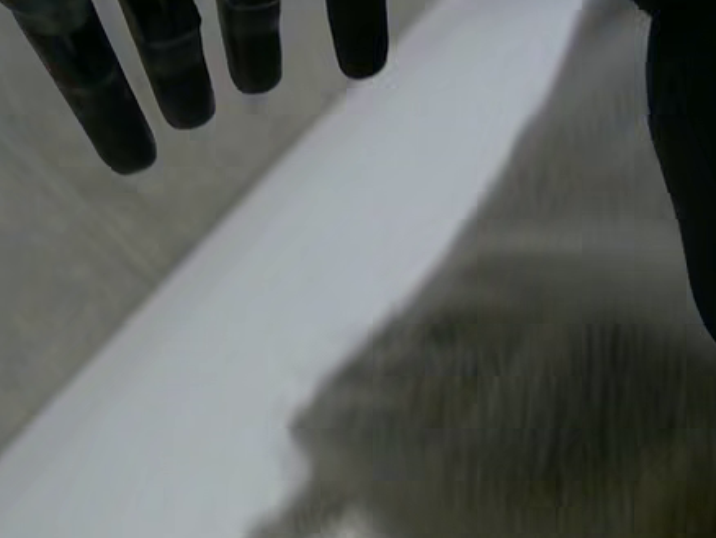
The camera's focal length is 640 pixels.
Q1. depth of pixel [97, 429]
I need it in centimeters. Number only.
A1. 43.6

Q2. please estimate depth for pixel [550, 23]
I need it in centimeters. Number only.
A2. 42.9

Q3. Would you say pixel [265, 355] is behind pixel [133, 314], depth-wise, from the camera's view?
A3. nope

